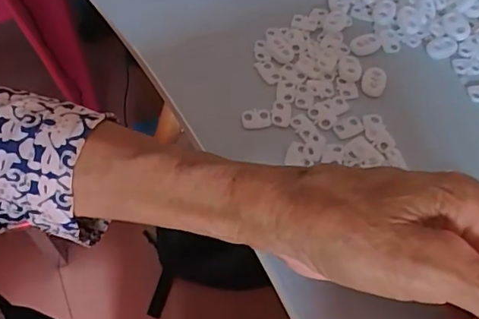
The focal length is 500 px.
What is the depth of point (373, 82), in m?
0.33
